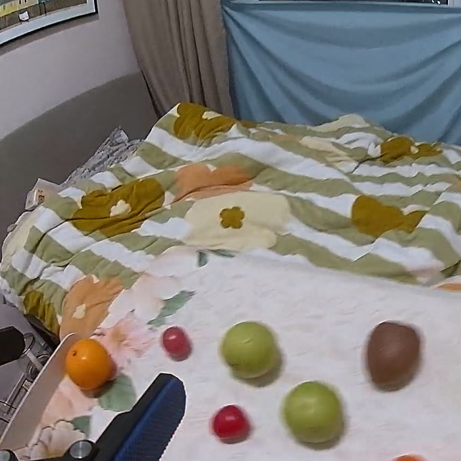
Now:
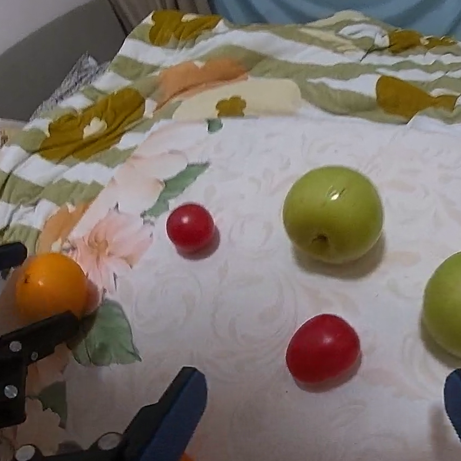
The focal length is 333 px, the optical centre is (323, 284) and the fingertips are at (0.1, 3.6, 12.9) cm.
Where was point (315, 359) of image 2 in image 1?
[223, 427]
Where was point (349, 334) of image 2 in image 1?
[245, 417]
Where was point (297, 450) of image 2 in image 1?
out of view
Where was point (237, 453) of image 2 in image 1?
out of view
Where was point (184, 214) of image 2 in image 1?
[173, 333]
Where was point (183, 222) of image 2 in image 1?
[171, 338]
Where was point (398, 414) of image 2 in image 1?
out of view
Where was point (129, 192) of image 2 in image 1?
[141, 303]
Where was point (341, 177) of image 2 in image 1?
[252, 331]
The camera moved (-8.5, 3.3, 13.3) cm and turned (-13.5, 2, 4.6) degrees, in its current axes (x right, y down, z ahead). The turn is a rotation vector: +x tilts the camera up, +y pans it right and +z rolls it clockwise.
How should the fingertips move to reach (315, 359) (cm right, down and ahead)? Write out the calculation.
Match in image 1: (223, 427)
Lens distortion: too large to triangulate
Depth by eye: about 14.1 cm
Right of the camera = (x - centre x) * depth / focal length = (315 - 323) * 14.1 / 333 = -0.3 cm
Down from the camera = (y - centre y) * depth / focal length = (359 - 284) * 14.1 / 333 = 3.2 cm
From the fingertips = (right, down, depth) - fingertips = (-0.3, 3.2, 14.1) - (0.1, 3.6, 12.9) = (-0.4, -0.4, 1.2) cm
Between the fingers? maybe
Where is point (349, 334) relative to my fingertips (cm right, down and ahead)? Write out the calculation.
Match in image 1: (245, 417)
Lens distortion: too large to triangulate
Depth by eye: about 14.5 cm
Right of the camera = (x - centre x) * depth / focal length = (349 - 323) * 14.5 / 333 = 1.1 cm
Down from the camera = (y - centre y) * depth / focal length = (334 - 284) * 14.5 / 333 = 2.2 cm
From the fingertips = (right, down, depth) - fingertips = (1.1, 2.2, 14.5) - (0.1, 3.6, 12.9) = (1.0, -1.4, 1.6) cm
Between the fingers? no
